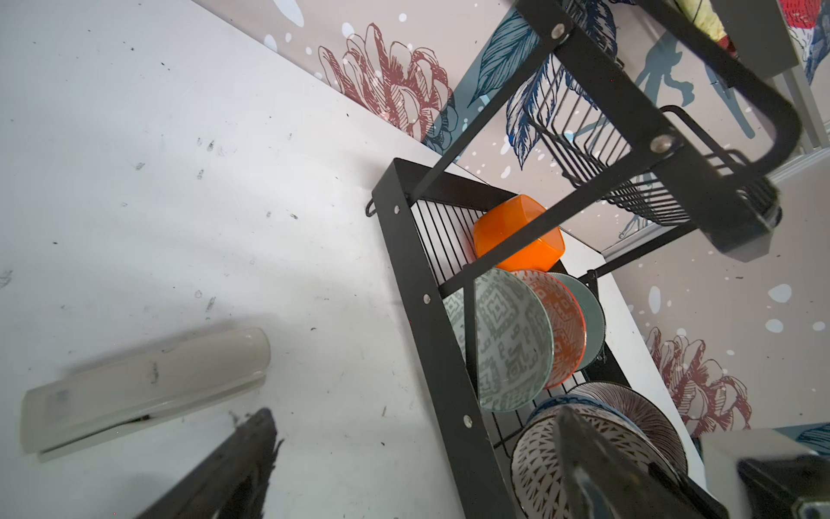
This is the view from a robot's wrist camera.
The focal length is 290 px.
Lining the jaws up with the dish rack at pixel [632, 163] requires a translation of 117 mm to the right and 59 mm up.
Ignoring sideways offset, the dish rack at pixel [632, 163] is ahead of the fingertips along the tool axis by 93 mm.
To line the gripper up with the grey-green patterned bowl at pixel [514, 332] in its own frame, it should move 97 mm to the right and 96 mm down.
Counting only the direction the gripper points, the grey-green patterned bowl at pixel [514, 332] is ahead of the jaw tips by 150 mm.
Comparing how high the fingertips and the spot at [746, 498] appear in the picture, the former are higher.
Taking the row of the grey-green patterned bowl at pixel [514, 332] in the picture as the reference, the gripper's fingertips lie below it.
